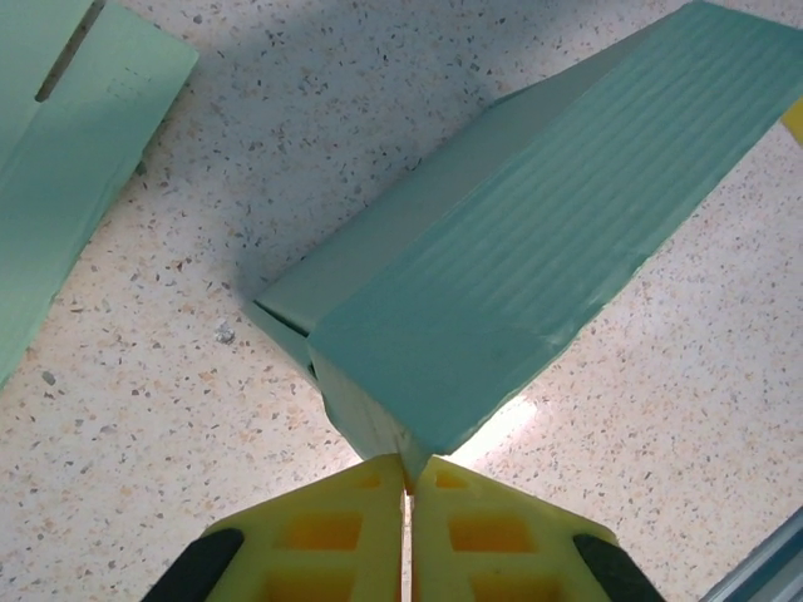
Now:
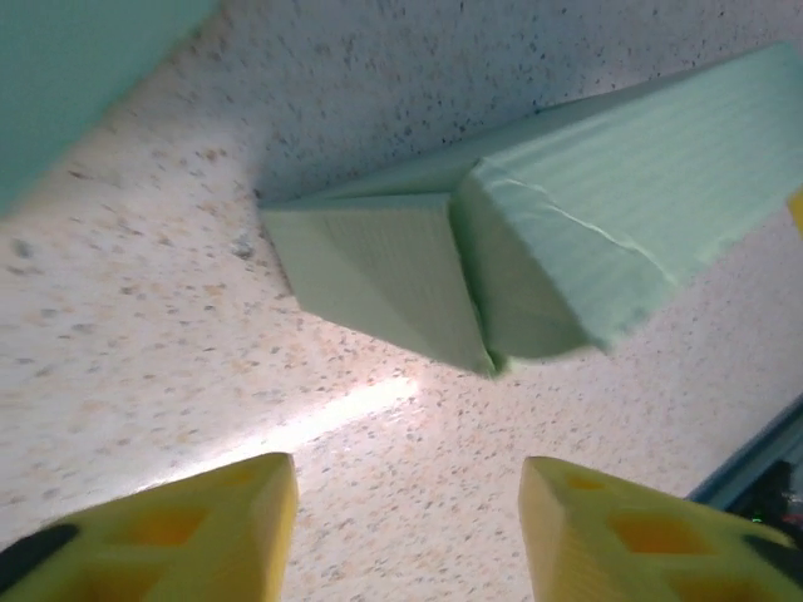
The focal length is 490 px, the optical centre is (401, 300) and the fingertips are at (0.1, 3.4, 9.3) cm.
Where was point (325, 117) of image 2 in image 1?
[273, 202]
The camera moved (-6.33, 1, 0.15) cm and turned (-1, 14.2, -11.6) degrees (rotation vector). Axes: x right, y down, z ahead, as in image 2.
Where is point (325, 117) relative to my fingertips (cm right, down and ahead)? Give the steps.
In image 1: (273, 202)
Lens distortion: small
Without the rotation = (273, 202) rotated by (1, -14.2, 11.6) degrees = (158, 144)
Shift in x = 158 - 325 = -167 px
Pixels from centre = 158 - 401 = -243 px
Depth = (focal length * move right - pixels from centre * move ahead) / shift = (490 * (-6.33) - (-243) * 0.15) / (-167) = (-3101.7 - (-36.45)) / (-167) = -3065.25 / (-167) = 18.4 cm
Right of the camera = (x - centre x) * depth / focal length = (325 - 401) * 18.4 / 490 = -2.9 cm
Down from the camera = (y - centre y) * depth / focal length = (117 - 300) * 18.4 / 490 = -6.9 cm
Offset = (right, down, depth) - fingertips = (-2.9, -6.9, 18.4) - (0.1, 3.4, 9.3) = (-3.0, -10.3, 9.1) cm
Between the fingers? no
